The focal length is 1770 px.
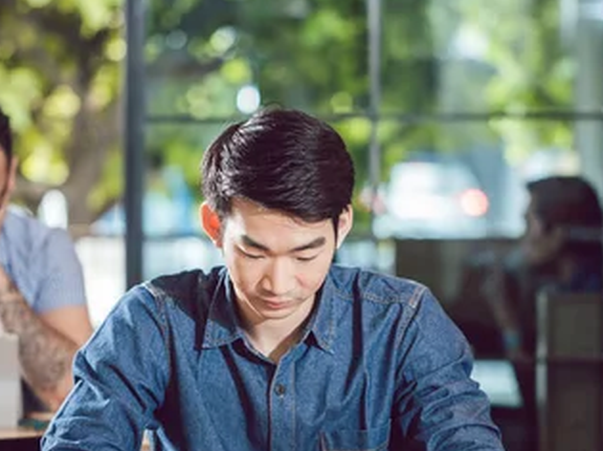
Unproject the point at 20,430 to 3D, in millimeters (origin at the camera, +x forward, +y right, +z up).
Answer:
(3729, -595, -435)

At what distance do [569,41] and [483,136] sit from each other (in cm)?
39

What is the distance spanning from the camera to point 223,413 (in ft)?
8.76

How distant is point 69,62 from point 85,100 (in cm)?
28

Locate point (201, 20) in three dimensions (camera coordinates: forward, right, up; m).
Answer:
(5.33, -0.30, 0.62)

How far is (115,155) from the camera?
12.1m

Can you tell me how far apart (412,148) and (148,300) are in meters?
2.76

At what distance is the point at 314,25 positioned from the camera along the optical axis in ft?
17.9

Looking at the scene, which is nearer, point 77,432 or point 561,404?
point 77,432

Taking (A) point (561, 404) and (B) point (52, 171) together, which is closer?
(A) point (561, 404)

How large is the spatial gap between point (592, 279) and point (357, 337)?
272 centimetres

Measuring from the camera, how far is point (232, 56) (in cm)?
547

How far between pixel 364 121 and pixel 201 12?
1.93ft

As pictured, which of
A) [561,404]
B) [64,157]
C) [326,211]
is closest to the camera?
[326,211]

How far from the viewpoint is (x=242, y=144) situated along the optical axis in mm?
2489

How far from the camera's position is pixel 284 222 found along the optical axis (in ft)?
8.09

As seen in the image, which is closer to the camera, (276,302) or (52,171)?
(276,302)

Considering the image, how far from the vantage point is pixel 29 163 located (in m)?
12.3

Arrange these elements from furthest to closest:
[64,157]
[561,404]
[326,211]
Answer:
[64,157]
[561,404]
[326,211]

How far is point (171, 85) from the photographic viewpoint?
524 cm

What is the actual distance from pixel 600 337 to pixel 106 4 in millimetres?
6144

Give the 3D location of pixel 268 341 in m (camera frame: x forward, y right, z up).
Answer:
(2.67, -0.05, -0.17)

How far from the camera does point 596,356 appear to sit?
5264mm
